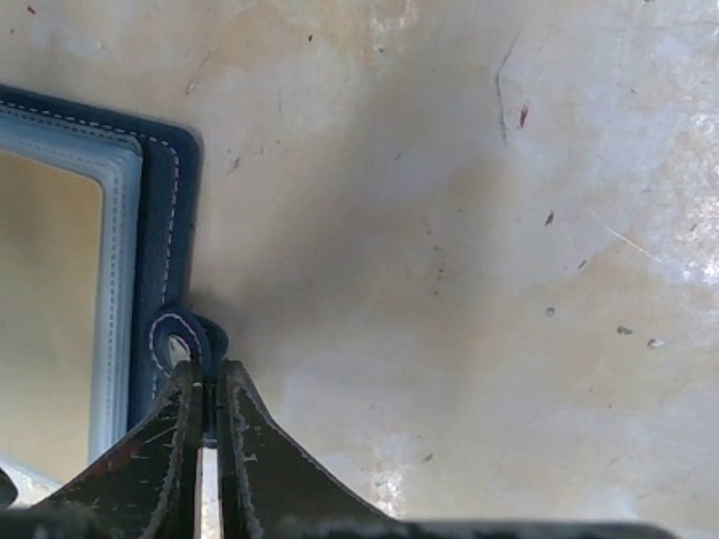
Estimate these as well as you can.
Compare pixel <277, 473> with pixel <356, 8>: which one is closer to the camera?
Pixel <277, 473>
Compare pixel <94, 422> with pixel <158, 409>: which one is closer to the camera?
Pixel <158, 409>
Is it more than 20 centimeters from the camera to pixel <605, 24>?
No
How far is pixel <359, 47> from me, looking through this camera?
12.4 centimeters
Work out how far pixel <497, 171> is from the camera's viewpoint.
12.8 centimeters
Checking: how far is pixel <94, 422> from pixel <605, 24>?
13.2 centimeters
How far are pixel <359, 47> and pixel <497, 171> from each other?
3.3 centimeters
